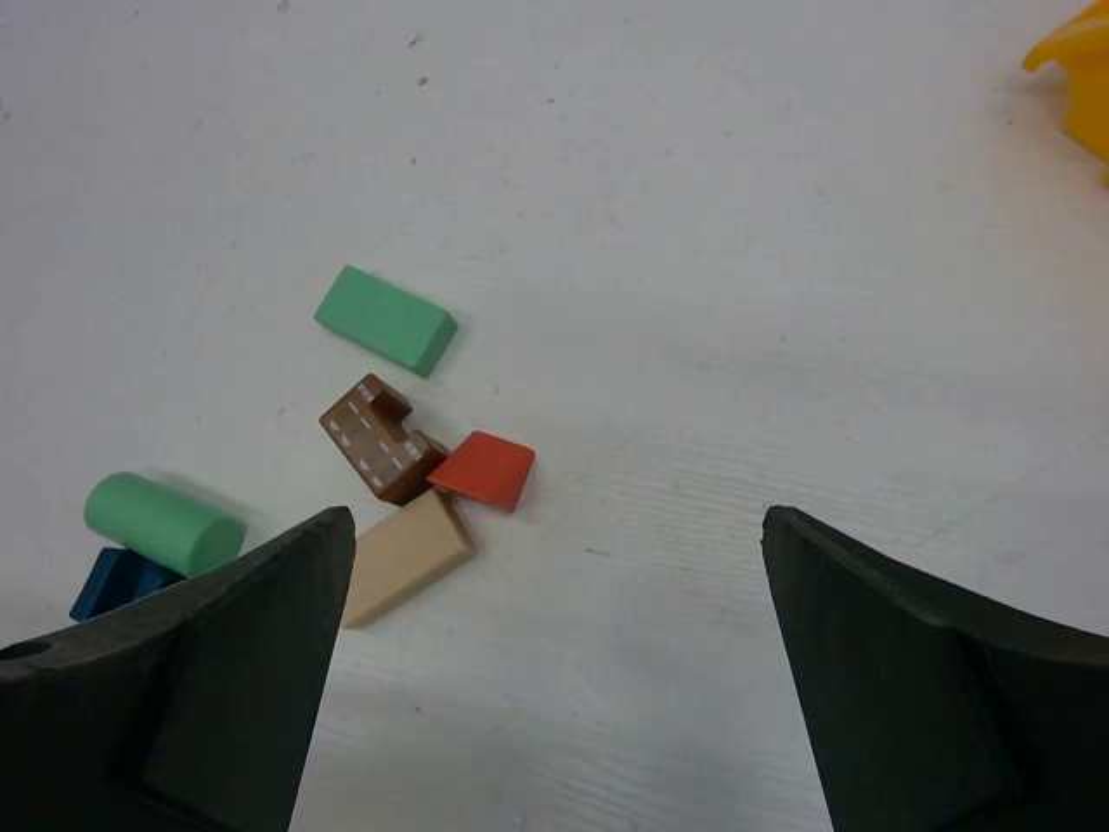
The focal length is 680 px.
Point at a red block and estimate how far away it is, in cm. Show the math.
Pixel: (487, 468)
Edge pixels: (448, 455), (526, 481)
Size in the image = sqrt((526 - 448)^2 + (481 - 455)^2) = 82 px
Real size: about 3.2 cm
Distance = focal length * real size / size in the image = 680 * 3.2 / 82 = 26.5 cm
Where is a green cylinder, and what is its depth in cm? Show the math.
Pixel: (175, 529)
Edge pixels: (147, 557), (179, 492)
Size in the image = sqrt((179 - 147)^2 + (557 - 492)^2) = 72 px
Real size: about 2.8 cm
Distance = focal length * real size / size in the image = 680 * 2.8 / 72 = 26.4 cm
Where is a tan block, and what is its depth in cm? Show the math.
Pixel: (421, 541)
Edge pixels: (372, 529), (415, 592)
Size in the image = sqrt((415 - 372)^2 + (592 - 529)^2) = 76 px
Real size: about 3.1 cm
Distance = focal length * real size / size in the image = 680 * 3.1 / 76 = 27.7 cm
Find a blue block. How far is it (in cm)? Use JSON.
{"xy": [122, 579], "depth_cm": 26.9}
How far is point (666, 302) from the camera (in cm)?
27.9
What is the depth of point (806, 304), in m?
0.27
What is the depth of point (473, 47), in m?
0.32
